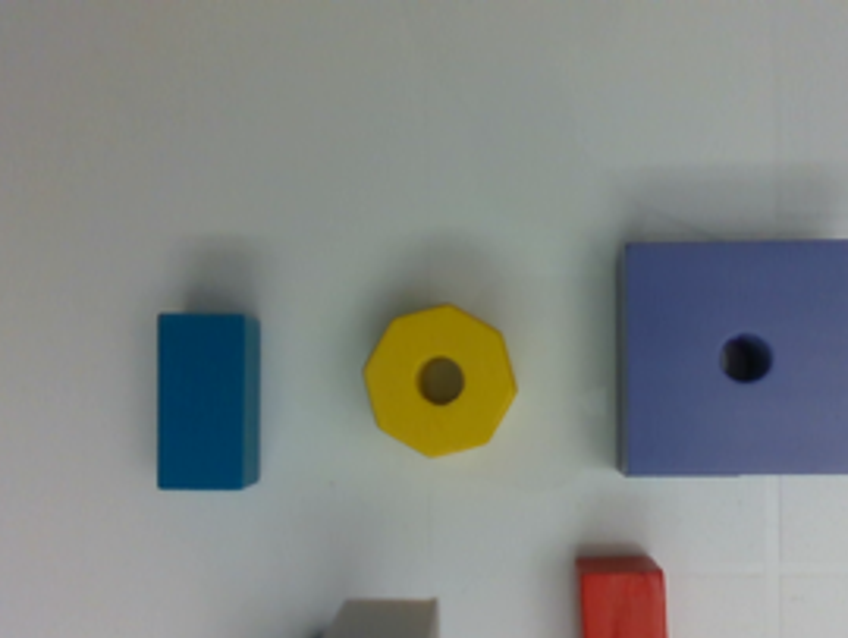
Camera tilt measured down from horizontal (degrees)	85
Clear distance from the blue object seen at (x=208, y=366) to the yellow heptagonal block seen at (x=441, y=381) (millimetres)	41
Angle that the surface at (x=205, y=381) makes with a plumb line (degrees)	89
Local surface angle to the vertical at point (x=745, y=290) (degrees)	88
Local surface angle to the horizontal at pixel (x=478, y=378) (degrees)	2
